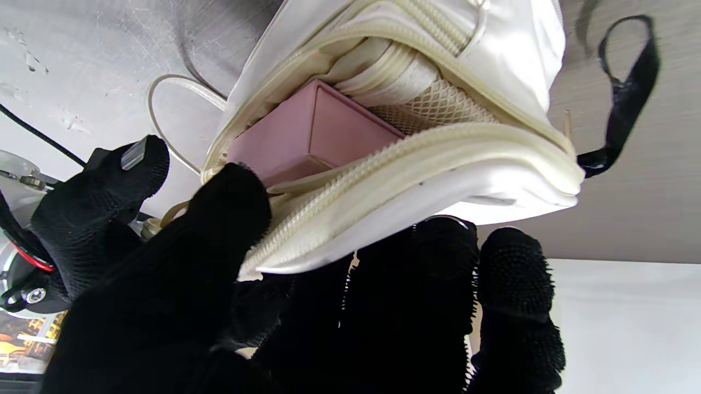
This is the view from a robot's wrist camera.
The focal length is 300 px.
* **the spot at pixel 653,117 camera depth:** 19.9cm.
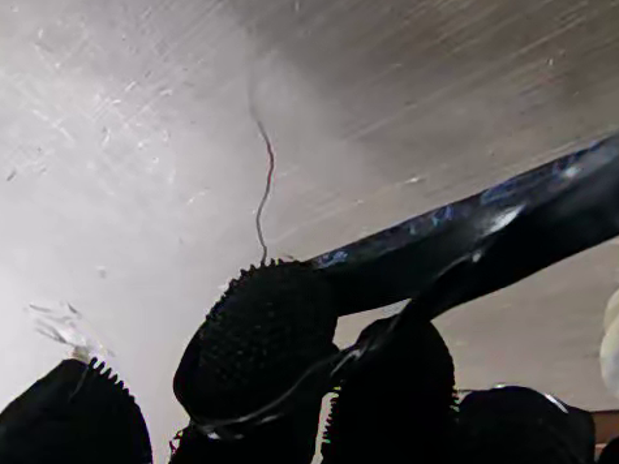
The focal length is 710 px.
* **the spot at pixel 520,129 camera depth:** 20.8cm.
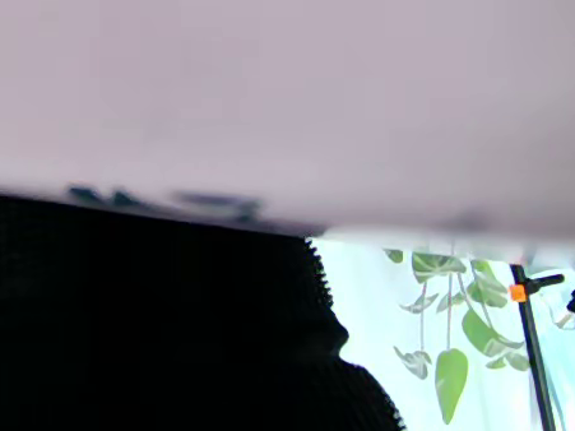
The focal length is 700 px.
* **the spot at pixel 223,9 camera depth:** 6.9cm.
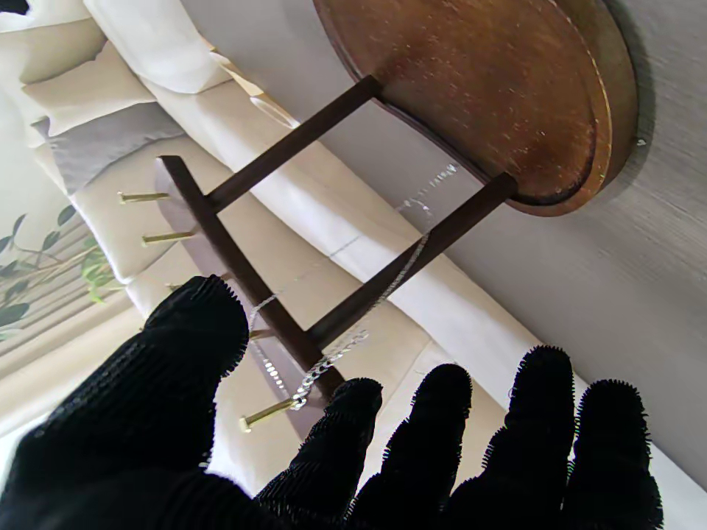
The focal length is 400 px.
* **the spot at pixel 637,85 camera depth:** 14.1cm.
